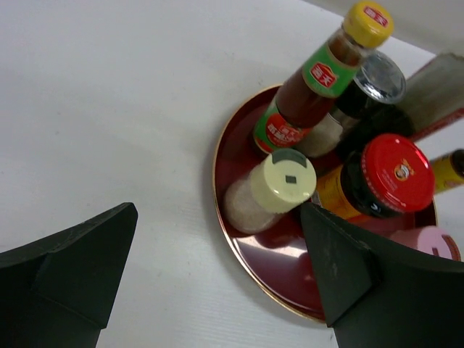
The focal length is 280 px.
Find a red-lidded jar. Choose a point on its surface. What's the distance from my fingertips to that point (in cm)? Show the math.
Where the fingertips would meet: pixel (217, 209), depth ≈ 14.9 cm
Red-lidded jar: pixel (386, 180), depth ≈ 21.5 cm
Forward = object depth - fingertip depth = 21.5 - 14.9 = 6.6 cm
Right of the fingertips ≈ 12.7 cm
Down from the fingertips ≈ -1.4 cm
Total distance = sqrt(forward^2 + right^2 + down^2) = sqrt(6.6^2 + 12.7^2 + (-1.4)^2) = 14.4 cm
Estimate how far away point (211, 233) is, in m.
0.305
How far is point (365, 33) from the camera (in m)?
0.190
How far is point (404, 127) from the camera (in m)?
0.295
